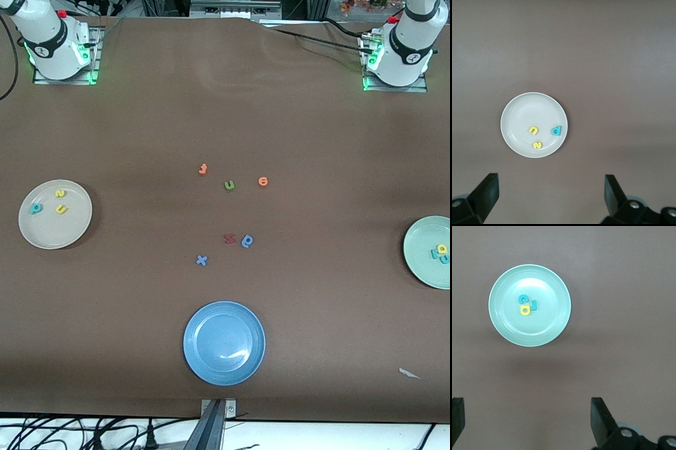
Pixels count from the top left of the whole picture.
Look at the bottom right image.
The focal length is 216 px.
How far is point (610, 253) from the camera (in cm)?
51.7
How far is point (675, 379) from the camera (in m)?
0.560
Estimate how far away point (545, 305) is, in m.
0.533
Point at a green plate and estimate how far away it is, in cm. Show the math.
Position in the image: (529, 332)
Endpoints: (488, 305), (570, 305)
Size in pixels = 570 - 488 = 82 px
True size ~ 19.6 cm
Depth = focal length * true size / size in pixels = 216 * 19.6 / 82 = 51.6 cm
